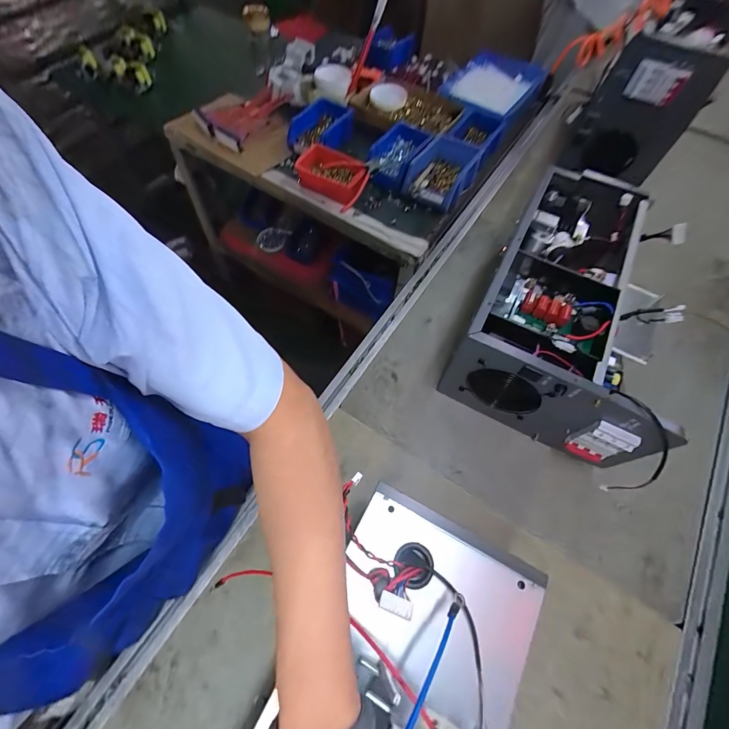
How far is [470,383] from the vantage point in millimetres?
577

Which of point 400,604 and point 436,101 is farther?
point 436,101

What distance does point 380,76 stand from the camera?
98.1 cm

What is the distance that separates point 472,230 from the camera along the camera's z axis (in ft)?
2.806

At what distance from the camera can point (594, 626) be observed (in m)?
0.508

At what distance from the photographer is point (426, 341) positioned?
2.294ft

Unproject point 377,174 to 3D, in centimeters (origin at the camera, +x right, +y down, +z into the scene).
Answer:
(3.2, -45.6, 85.3)

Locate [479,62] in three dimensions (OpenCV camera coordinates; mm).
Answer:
(327, -857, 1012)

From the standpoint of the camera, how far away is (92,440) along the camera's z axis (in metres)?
0.206

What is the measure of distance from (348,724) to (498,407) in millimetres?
470

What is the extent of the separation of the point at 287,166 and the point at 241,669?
0.978 m

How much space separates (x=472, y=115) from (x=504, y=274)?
0.638 m

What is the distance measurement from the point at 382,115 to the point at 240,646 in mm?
1145

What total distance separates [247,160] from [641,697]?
4.036 ft

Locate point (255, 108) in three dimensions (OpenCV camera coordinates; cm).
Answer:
(-30.1, -70.6, 98.3)

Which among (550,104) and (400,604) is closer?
(400,604)

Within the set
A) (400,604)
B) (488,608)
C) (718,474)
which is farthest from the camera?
(718,474)

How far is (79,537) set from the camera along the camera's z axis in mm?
220

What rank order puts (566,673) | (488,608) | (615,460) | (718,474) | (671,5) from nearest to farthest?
1. (488,608)
2. (566,673)
3. (615,460)
4. (718,474)
5. (671,5)

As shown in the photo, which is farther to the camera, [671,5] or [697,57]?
[671,5]

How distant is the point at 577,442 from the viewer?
1.797ft

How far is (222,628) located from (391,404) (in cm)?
41.2

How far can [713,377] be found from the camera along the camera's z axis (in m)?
0.686
